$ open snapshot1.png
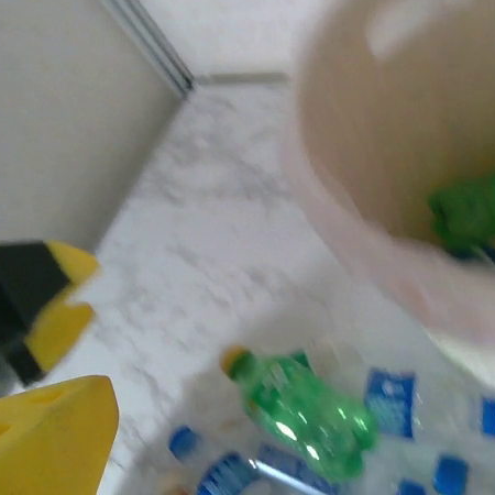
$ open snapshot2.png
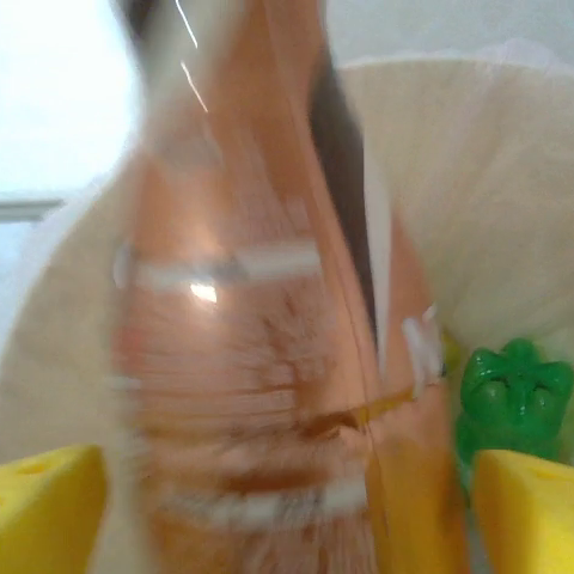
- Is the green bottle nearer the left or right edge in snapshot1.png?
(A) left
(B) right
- B
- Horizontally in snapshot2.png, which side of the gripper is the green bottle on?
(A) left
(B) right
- B
